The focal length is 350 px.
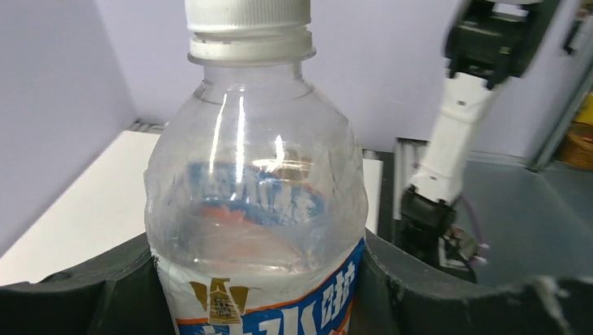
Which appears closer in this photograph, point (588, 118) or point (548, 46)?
point (548, 46)

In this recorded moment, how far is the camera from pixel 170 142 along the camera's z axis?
8.8cm

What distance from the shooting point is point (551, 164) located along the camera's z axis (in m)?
0.807

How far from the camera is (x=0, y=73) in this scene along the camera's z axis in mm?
613

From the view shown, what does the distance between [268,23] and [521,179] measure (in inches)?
34.01

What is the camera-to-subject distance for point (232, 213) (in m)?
0.080

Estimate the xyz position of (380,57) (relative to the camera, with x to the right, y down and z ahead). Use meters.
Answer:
(0.177, -0.234, 0.755)

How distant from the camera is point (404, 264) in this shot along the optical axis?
0.087 metres

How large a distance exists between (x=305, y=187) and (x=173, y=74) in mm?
914

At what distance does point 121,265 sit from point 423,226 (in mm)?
556

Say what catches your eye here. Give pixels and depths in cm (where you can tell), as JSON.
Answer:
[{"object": "clear bottle", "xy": [257, 201]}, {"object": "small gold crest", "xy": [220, 300], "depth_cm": 8.3}, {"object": "label", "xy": [269, 334], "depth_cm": 8.7}]

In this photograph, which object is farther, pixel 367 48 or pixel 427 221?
pixel 367 48

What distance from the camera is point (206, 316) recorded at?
86 millimetres

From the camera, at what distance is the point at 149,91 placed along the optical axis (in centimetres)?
95.4

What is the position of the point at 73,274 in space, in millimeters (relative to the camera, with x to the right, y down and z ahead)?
(-49, 23, 73)

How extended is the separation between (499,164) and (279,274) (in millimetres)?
874

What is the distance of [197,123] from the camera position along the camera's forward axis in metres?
0.084

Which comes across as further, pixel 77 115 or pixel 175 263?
pixel 77 115
